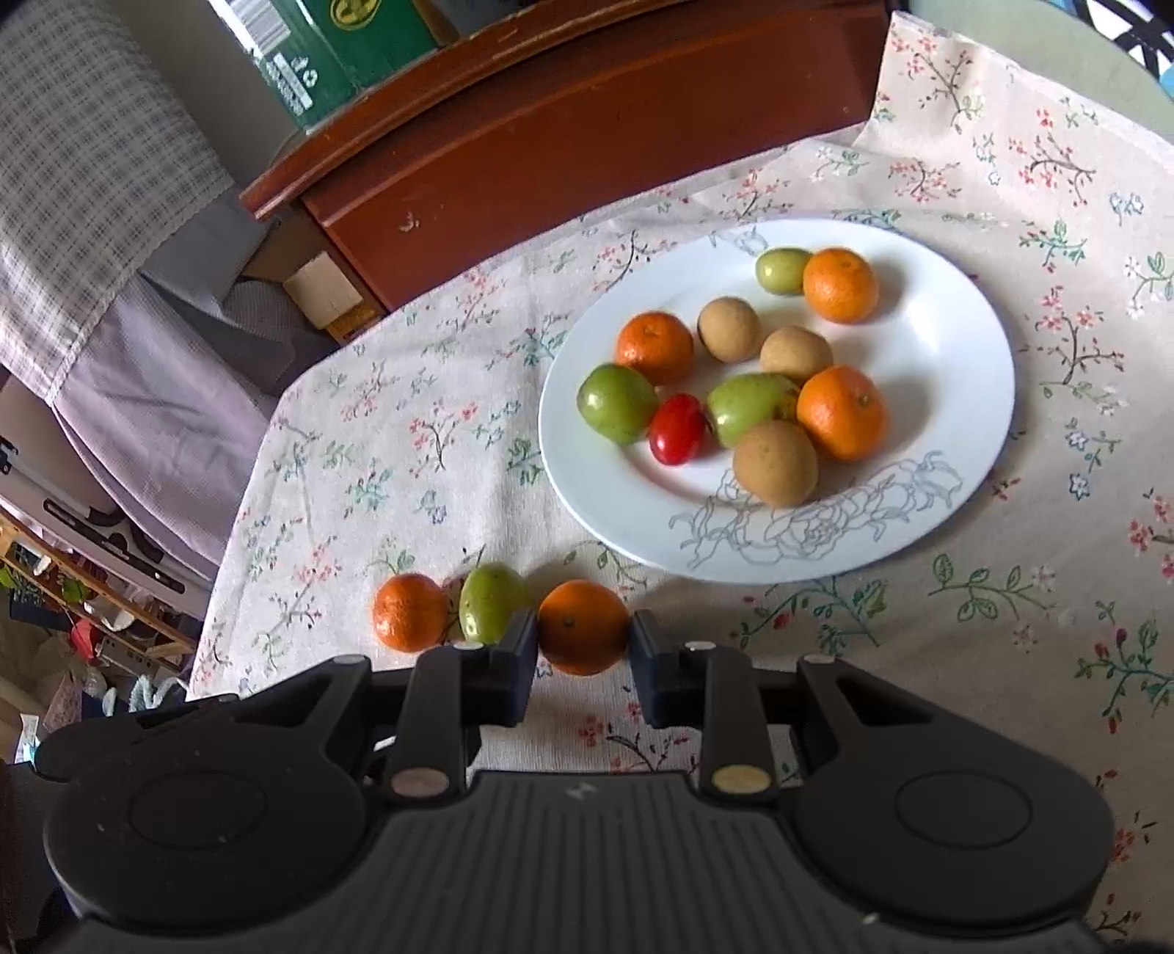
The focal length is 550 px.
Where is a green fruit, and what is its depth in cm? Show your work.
Position in the image: (617, 398)
Edge pixels: (585, 380), (649, 423)
Apparent size = √((649 - 585)² + (423 - 380)²) = 77 px
Physical size ≈ 3.0 cm
Depth = focal length × physical size / apparent size = 550 × 3.0 / 77 = 21.4 cm
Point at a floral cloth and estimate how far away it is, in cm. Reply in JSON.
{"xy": [1029, 617], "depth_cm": 12.0}
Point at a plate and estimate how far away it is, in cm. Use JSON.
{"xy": [935, 349], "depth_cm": 17.9}
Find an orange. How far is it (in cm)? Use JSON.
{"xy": [841, 409], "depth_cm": 15.9}
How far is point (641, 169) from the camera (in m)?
0.318
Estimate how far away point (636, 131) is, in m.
0.295
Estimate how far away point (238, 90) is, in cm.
49.1
